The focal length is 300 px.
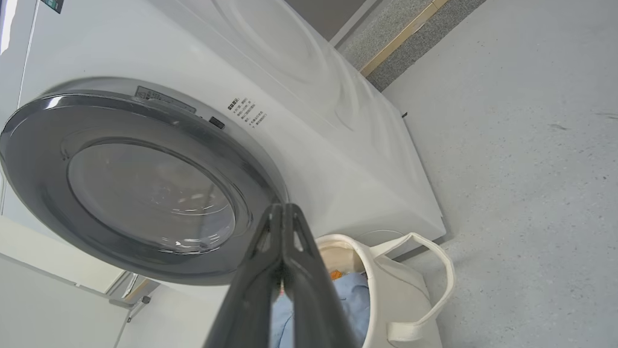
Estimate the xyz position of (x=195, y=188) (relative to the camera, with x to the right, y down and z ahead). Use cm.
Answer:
(-21.6, 2.7, 54.5)

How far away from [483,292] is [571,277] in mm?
121

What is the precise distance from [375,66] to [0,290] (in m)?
2.301

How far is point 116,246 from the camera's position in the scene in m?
0.609

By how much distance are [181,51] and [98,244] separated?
1.593 ft

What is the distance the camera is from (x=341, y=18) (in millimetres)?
1203

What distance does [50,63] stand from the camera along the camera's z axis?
0.350m

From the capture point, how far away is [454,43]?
3.027ft

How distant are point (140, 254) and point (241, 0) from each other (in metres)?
0.550

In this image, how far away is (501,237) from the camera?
1.758ft

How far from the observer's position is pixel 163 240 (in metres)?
0.630

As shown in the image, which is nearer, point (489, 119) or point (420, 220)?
point (420, 220)

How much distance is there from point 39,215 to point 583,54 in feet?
3.585

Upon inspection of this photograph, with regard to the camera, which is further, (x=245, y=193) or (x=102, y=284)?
(x=102, y=284)

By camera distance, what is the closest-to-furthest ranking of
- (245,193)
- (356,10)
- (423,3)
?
(245,193), (423,3), (356,10)

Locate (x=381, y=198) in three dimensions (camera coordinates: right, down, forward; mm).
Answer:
(120, 41, 511)

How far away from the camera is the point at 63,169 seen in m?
0.471

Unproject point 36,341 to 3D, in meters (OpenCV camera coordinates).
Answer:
(-1.557, 0.961, 1.528)

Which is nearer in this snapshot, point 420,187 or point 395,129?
point 420,187

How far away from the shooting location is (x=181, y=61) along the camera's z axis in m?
0.348

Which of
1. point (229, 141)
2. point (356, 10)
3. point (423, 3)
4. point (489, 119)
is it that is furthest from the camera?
point (356, 10)

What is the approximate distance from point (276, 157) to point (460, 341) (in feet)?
1.365

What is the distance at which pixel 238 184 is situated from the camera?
44.0 centimetres
